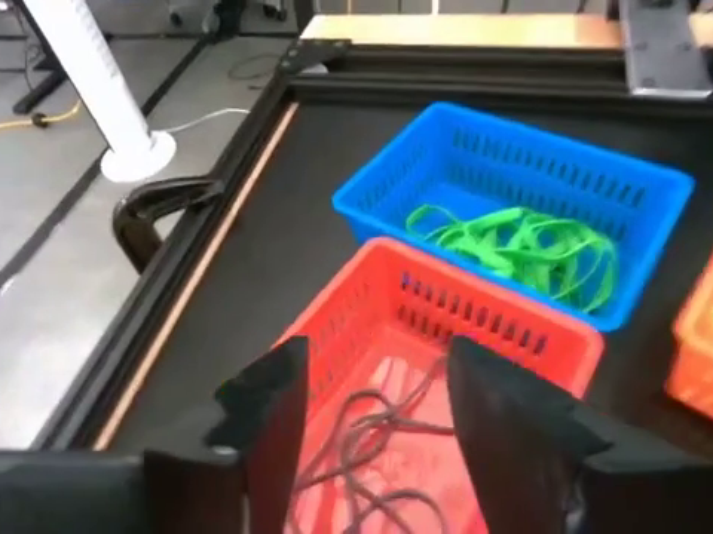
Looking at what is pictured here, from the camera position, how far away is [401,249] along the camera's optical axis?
237 millimetres

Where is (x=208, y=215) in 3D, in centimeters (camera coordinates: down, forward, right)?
(-3.6, 33.3, -10.4)

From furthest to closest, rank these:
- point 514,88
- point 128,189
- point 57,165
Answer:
1. point 57,165
2. point 128,189
3. point 514,88

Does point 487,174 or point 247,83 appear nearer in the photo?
point 487,174

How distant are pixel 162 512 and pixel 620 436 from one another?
0.186ft

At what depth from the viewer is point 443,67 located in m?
0.438

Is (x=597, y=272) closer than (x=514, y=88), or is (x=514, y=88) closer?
(x=597, y=272)

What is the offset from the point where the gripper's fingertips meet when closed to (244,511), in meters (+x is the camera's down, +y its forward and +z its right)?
(0.009, -0.053, -0.019)

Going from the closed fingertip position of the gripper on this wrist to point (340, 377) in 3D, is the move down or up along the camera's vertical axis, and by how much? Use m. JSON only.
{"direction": "down", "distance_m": 0.038}

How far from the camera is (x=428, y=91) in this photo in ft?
1.333

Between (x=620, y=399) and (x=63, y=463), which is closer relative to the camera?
(x=63, y=463)

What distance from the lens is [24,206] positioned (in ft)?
5.594

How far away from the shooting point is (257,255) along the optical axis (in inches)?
12.80

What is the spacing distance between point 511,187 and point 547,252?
55 mm

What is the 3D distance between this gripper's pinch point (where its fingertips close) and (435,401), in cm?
14.4

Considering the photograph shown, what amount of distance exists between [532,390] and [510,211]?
22.4 cm

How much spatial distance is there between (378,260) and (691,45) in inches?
13.63

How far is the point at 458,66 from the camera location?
43.5 centimetres

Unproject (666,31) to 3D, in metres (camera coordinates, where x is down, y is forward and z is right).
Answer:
(-0.198, 0.412, 0.260)

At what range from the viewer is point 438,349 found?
0.259 m

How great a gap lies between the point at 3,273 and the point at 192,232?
1.541 m

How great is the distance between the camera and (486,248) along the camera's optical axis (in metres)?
0.261

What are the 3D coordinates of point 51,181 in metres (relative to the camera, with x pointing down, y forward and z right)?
(-0.325, 1.777, -1.161)

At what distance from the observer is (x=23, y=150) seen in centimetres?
194.6

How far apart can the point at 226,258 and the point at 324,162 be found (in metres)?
0.113

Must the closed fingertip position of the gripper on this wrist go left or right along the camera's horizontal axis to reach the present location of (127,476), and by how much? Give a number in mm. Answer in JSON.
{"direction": "left", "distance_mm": 22}

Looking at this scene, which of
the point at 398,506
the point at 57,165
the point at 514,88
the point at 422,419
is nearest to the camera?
the point at 398,506
